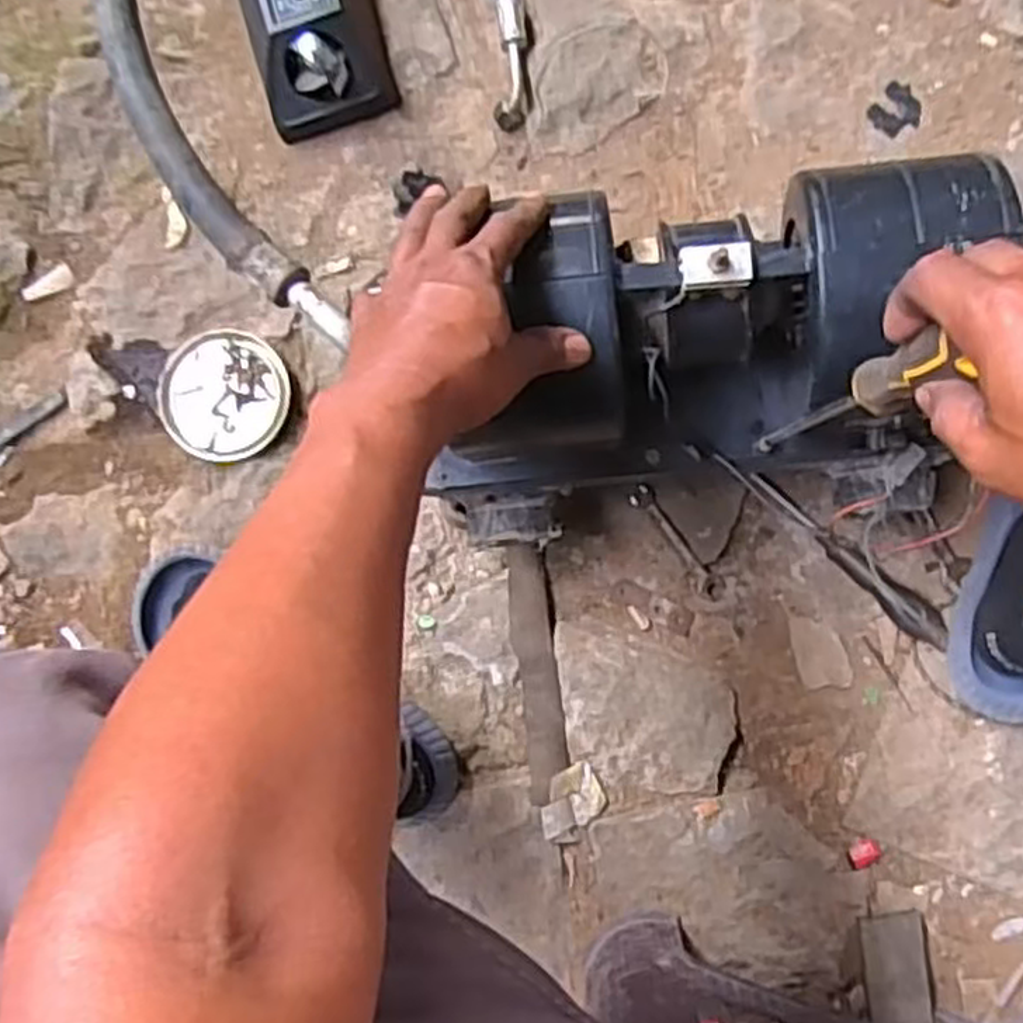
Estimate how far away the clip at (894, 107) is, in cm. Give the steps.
Endpoints: (872, 128), (918, 97)
Actual size: about 4.4 cm
Apparent size = sqrt((918 - 872)^2 + (128 - 97)^2) = 55 px
Focal length: about 990 px
Depth = focal length * actual size / apparent size = 990 * 4.4 / 55 = 79.2 cm
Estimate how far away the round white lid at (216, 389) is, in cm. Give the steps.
Endpoints: (224, 328), (224, 467)
Actual size: about 11.4 cm
Apparent size = 467 - 328 = 139 px
Depth = focal length * actual size / apparent size = 990 * 11.4 / 139 = 81.2 cm
